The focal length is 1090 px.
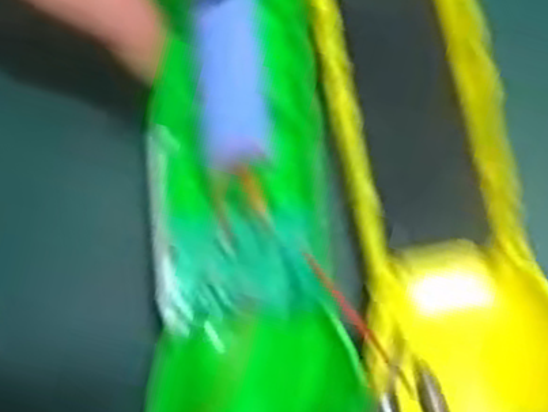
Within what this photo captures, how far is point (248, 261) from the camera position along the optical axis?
10.85 inches

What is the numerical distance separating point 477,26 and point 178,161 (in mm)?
89

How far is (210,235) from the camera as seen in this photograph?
0.278m

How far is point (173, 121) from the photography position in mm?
281

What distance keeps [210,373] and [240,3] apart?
9.6 centimetres

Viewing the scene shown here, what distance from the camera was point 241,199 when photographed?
277mm

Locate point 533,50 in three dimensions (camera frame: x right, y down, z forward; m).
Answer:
(0.080, -0.048, 0.333)

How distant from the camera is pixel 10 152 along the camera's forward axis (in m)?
0.315

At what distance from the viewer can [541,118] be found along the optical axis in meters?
0.330

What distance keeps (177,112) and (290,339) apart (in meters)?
0.065

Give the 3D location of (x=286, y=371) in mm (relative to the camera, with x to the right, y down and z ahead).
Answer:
(3, 42, 278)

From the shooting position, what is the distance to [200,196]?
0.279 m

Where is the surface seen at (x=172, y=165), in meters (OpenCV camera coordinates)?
(-0.026, -0.011, 0.281)

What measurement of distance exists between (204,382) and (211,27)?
0.092 metres

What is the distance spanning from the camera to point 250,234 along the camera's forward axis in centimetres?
27.7

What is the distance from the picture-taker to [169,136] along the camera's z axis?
0.925 ft

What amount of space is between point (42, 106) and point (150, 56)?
0.074 meters

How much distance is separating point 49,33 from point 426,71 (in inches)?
7.62
